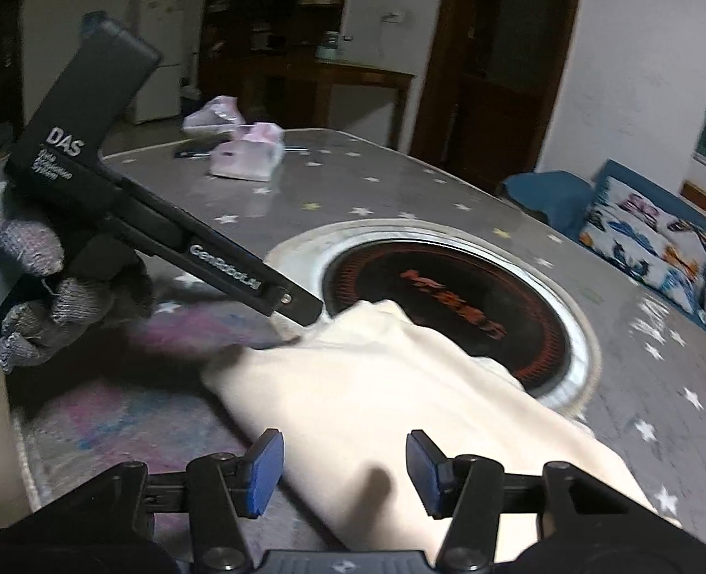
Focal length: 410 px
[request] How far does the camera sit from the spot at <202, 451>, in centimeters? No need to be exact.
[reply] The camera is 20 centimeters from the spot at <202, 451>.
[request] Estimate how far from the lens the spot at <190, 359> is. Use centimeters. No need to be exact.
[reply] Depth: 25 centimeters.
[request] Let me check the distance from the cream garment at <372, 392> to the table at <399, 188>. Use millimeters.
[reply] The distance is about 435 millimeters.
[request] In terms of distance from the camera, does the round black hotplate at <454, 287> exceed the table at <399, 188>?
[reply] no
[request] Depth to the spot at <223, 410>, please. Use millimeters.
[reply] The spot at <223, 410> sits about 222 millimeters away.
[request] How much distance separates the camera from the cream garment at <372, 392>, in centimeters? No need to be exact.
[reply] I'd say 22 centimeters.
